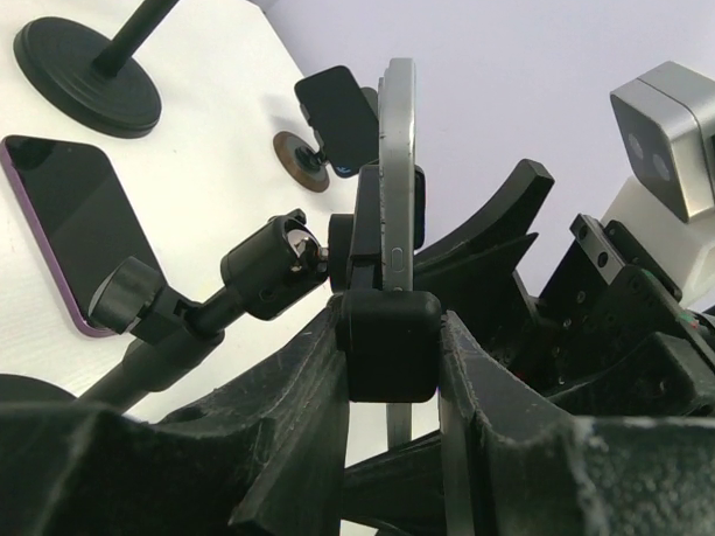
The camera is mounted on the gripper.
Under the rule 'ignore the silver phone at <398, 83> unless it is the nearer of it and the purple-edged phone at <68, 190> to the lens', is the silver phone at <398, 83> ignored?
No.
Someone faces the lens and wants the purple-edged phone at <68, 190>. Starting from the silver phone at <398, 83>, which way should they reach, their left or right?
Right.
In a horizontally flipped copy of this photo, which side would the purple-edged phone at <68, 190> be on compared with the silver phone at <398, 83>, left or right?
Right.
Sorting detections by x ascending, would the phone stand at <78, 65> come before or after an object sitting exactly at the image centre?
Before.
